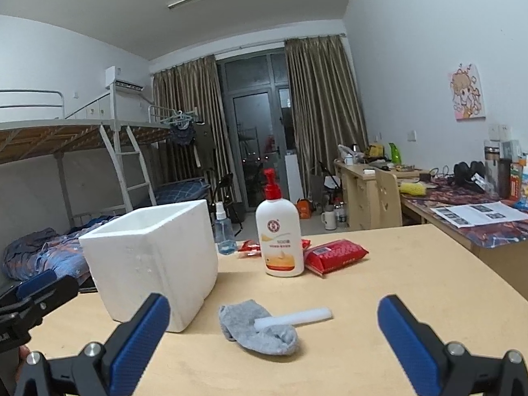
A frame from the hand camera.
farther target (the small spray bottle seen at <223, 232>, the white foam strip seen at <293, 318>): The small spray bottle
measured depth of the white foam box seen at <151, 256>: 11.3 inches
the red packet seen at <335, 256> span across: 2.2 inches
closer: the crumpled grey sock seen at <258, 327> or the red packet seen at <335, 256>: The crumpled grey sock
